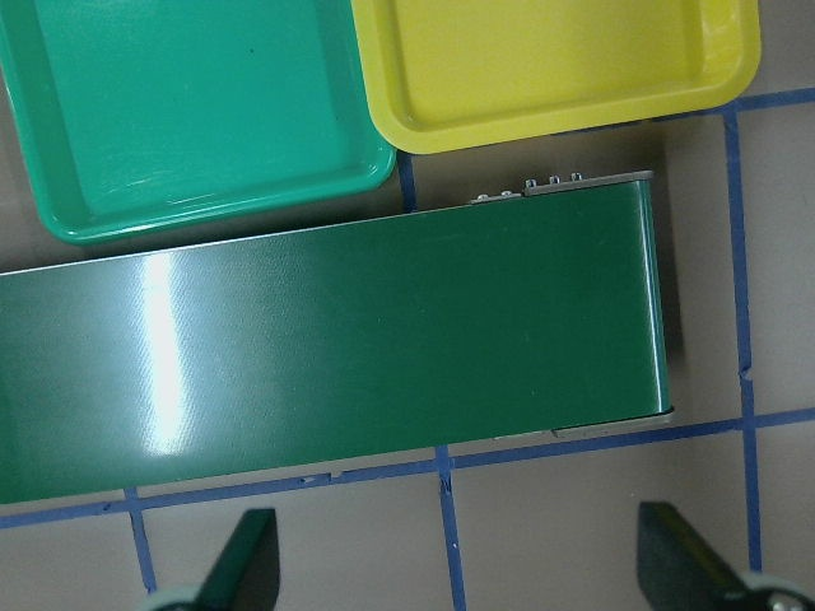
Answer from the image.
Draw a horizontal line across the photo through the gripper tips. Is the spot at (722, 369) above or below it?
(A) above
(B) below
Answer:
(A)
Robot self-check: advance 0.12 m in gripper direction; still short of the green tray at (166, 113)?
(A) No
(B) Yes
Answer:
(B)
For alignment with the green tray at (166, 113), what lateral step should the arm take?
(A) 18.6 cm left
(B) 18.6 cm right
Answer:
(A)
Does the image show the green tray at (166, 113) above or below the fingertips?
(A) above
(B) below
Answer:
(A)
